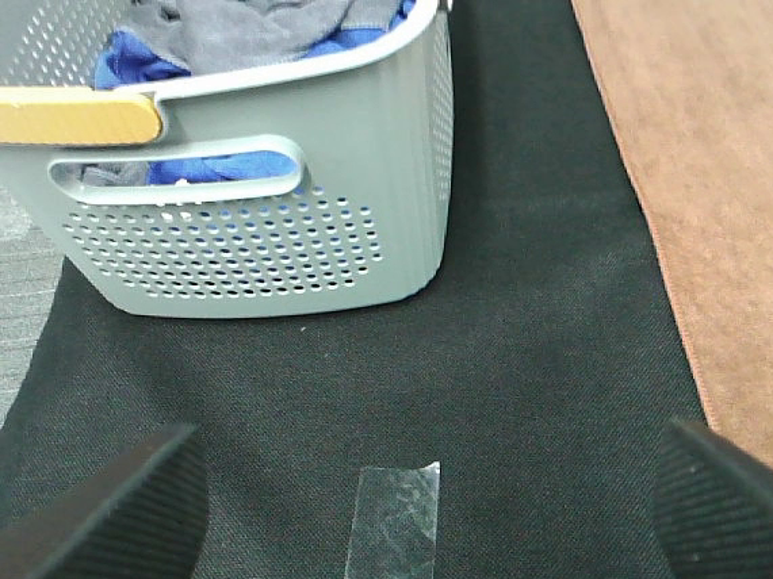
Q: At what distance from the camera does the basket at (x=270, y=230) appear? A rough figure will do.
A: 358 mm.
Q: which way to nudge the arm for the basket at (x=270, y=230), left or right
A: Left.
